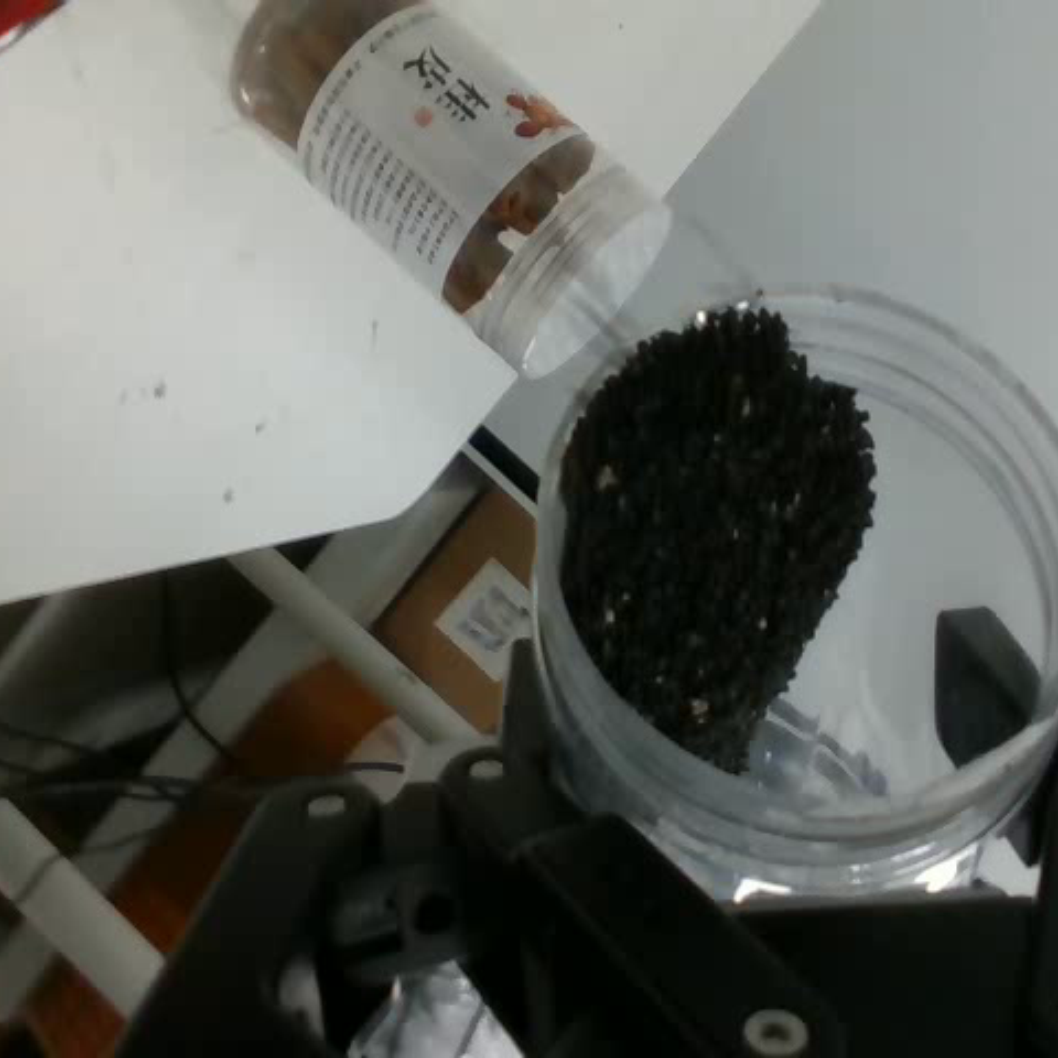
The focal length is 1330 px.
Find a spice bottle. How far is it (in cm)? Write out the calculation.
Location: (413, 126)
Endpoints: (371, 233), (516, 73)
Size in the image = √((516 - 371)² + (233 - 73)²) = 216 px
Real size ≈ 6.0 cm
Depth = focal length · real size / size in the image = 1330 · 6.0 / 216 = 36.9 cm
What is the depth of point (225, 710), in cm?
136.2
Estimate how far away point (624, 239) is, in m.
0.362
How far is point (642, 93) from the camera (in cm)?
66.4
